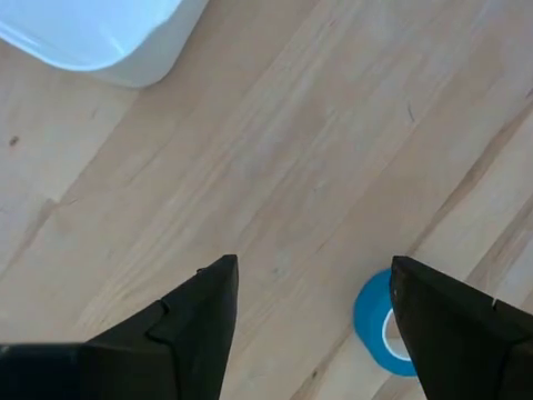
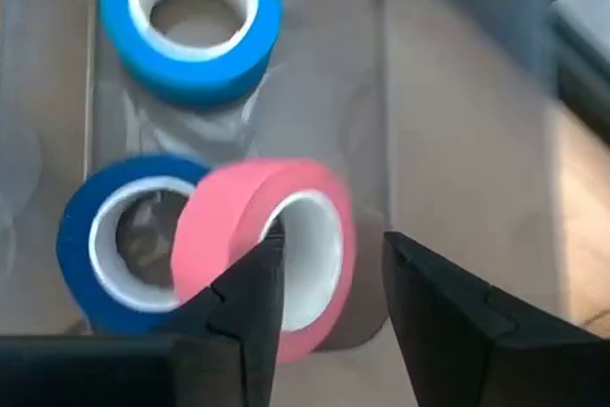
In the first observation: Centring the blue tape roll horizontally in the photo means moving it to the left.
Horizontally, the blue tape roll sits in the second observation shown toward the left.
